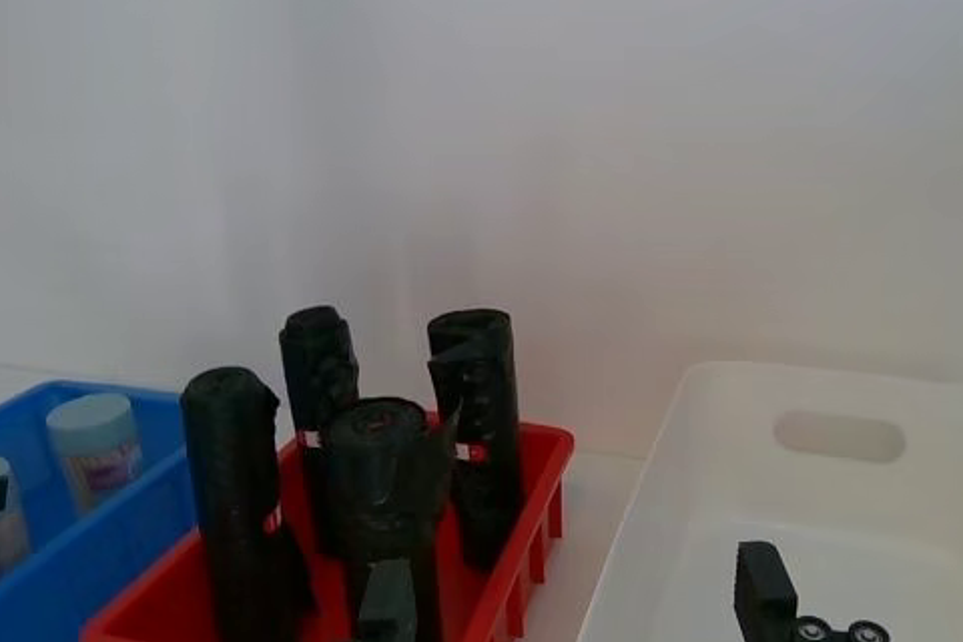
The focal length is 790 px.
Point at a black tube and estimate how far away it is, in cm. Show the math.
Position in the image: (259, 574)
Edge pixels: (198, 522), (279, 508)
Apparent size = sqrt((279 - 198)**2 + (522 - 508)**2) = 82 px
Physical size ~ 3.8 cm
Depth = focal length * physical size / apparent size = 790 * 3.8 / 82 = 36.6 cm
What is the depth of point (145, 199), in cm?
65.7
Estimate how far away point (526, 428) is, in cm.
52.4
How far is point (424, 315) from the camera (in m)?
0.63
